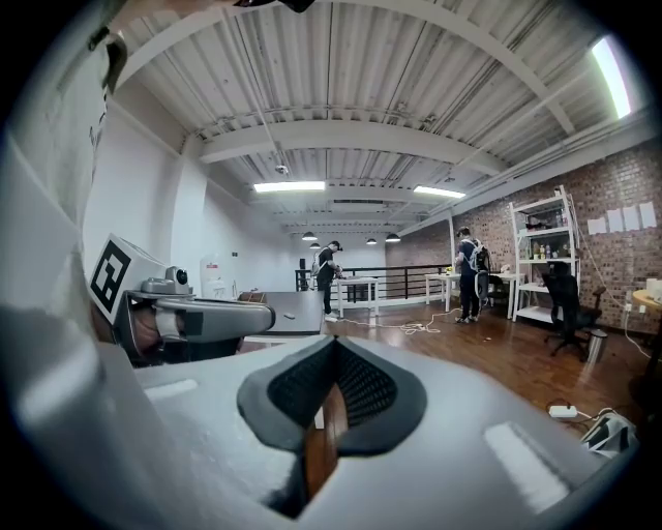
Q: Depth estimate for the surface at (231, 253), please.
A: About 2.96 m from the camera.
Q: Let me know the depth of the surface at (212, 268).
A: Estimated at 2.12 m.
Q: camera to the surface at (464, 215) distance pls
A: The surface at (464, 215) sits about 3.36 m away.
